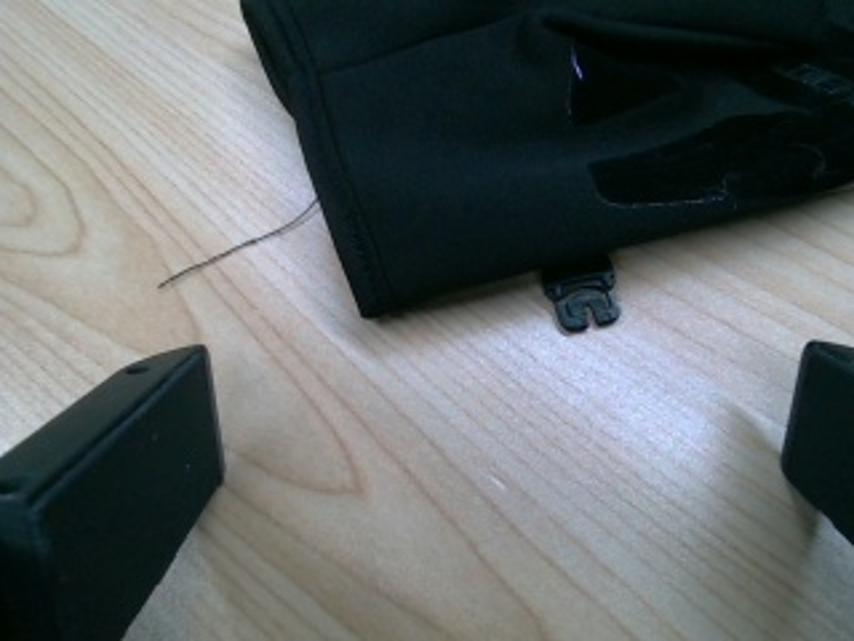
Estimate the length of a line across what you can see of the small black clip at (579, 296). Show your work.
Actual span: about 1.1 cm
Opposite edges: (555, 302), (612, 289)
Apparent span = sqrt((612 - 555)^2 + (302 - 289)^2) = 58 px
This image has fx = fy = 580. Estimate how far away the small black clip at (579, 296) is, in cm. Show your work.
Depth = focal length * actual span / apparent span = 580 * 1.1 / 58 = 11.0 cm
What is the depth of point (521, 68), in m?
0.117
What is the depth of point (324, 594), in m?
0.088
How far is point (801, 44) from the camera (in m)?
0.124
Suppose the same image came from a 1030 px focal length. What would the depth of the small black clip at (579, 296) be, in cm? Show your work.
Depth = focal length * actual span / apparent span = 1030 * 1.1 / 58 = 19.5 cm
